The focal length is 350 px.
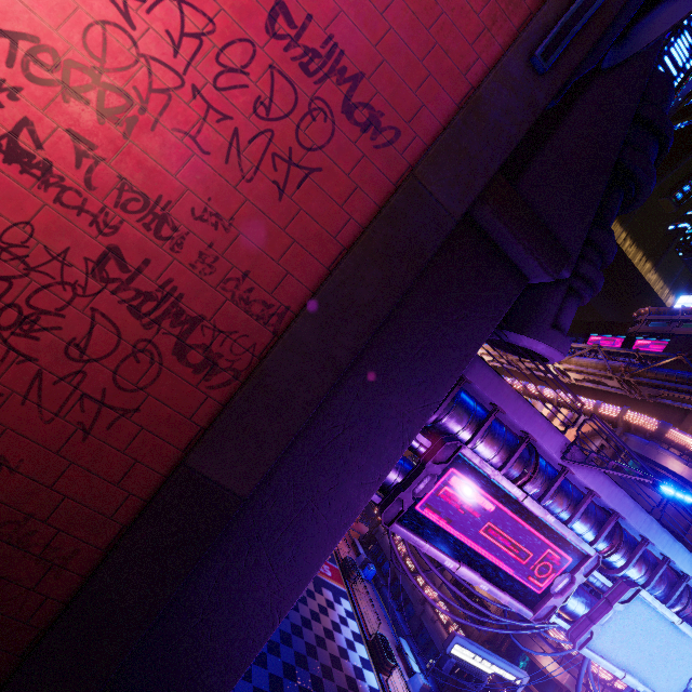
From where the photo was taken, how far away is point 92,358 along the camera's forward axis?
5.36 metres

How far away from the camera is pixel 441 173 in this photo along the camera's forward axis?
20.5 ft

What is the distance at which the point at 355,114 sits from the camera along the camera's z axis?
19.9 feet

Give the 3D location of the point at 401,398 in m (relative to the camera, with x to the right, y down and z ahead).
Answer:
(1.26, 1.18, 7.81)

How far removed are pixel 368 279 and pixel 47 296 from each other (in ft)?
16.2

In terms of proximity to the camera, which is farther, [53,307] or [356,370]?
[356,370]

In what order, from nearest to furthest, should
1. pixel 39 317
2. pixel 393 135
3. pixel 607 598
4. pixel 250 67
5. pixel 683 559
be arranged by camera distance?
pixel 39 317 < pixel 250 67 < pixel 393 135 < pixel 607 598 < pixel 683 559

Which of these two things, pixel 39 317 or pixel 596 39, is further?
pixel 596 39

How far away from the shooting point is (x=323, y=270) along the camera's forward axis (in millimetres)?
6184

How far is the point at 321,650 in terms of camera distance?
2019cm

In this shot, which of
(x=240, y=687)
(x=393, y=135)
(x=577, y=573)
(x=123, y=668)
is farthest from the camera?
(x=240, y=687)

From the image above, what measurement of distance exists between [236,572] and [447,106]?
10131 millimetres

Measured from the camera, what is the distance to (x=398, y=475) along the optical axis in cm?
1047

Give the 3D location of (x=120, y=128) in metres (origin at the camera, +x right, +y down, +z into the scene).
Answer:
(-3.36, -3.25, 5.16)

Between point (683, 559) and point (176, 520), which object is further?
point (683, 559)

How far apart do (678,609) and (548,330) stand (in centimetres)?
1355

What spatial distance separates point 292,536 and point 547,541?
27.0ft

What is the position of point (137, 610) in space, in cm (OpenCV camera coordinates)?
(-338, 429, 562)

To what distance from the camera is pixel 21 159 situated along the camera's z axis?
489 centimetres

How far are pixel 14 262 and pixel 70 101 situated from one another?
245 cm

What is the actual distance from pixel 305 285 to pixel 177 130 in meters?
3.06

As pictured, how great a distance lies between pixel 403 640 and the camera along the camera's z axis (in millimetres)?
25172

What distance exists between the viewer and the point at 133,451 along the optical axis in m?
5.65
